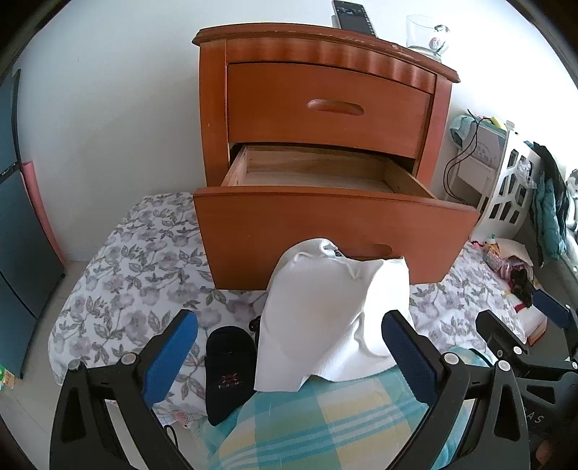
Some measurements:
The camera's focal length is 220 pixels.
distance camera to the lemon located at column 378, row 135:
not visible
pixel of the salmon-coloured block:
no salmon-coloured block visible
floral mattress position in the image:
column 137, row 274
